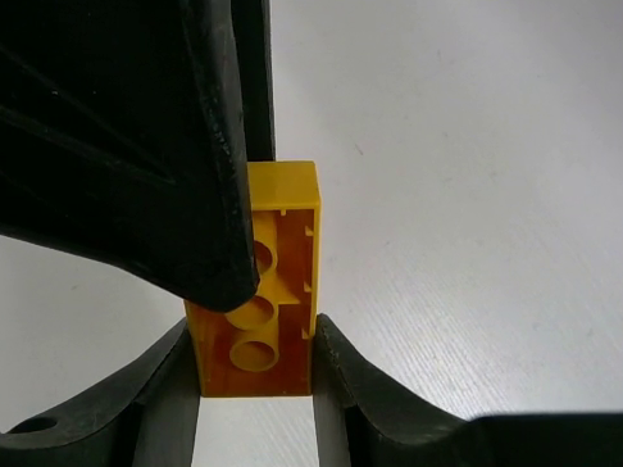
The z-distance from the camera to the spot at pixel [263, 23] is 105 millimeters.
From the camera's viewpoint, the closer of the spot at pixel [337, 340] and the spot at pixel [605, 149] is the spot at pixel [337, 340].
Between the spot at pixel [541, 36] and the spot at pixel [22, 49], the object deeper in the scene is the spot at pixel [541, 36].
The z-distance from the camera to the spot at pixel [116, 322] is 335 millimeters.
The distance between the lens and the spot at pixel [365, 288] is 352 millimeters.
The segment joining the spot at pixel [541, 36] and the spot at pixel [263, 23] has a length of 367 millimeters.
